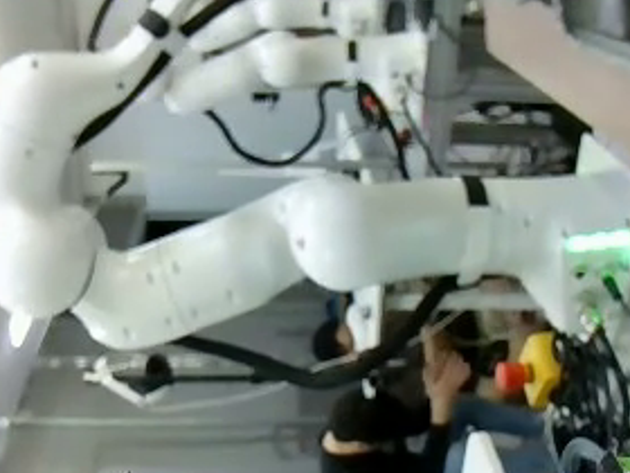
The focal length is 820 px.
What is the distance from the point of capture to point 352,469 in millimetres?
2745

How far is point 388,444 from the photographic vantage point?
2.796 metres

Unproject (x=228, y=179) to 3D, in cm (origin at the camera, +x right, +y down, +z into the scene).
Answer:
(-60.8, -40.5, 576.7)

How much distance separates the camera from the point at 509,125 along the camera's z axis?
2428 millimetres

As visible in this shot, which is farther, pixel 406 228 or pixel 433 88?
pixel 433 88

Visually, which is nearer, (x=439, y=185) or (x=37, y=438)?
(x=439, y=185)

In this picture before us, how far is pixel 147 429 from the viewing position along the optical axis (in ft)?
13.656

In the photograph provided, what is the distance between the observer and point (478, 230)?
0.883 metres

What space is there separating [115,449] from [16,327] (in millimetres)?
925

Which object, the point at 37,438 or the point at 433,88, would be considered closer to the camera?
the point at 433,88

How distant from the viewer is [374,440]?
2772 mm

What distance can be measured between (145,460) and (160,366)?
6.075 ft

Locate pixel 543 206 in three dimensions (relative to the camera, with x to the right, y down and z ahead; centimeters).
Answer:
(25.4, -3.5, 89.5)

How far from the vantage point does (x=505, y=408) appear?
2919mm

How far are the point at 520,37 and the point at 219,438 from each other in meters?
3.602

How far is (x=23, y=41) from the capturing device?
446.8cm

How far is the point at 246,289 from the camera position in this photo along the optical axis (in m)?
0.867

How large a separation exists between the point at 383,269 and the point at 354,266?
0.035 meters

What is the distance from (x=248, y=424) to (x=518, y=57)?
143.98 inches

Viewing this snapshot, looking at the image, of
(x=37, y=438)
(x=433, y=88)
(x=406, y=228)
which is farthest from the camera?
(x=37, y=438)

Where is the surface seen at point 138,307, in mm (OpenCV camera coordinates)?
(-185, 73, 850)

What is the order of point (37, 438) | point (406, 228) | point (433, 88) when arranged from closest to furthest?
point (406, 228), point (433, 88), point (37, 438)

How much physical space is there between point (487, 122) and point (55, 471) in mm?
2671
